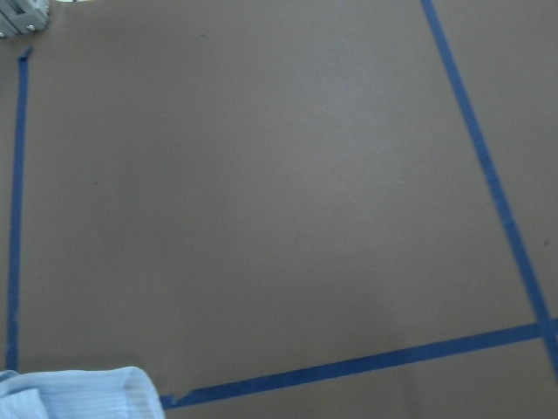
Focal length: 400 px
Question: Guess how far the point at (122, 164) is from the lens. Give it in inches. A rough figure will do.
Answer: The point at (122, 164) sits about 14 inches away.

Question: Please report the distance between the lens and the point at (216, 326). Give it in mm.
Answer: I'd say 305 millimeters.

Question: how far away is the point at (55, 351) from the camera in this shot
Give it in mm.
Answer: 312 millimeters from the camera.

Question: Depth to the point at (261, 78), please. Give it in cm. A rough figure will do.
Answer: Looks like 37 centimeters.

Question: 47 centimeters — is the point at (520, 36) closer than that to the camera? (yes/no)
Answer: Yes

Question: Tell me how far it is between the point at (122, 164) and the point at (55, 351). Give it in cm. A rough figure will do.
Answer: ~16 centimeters

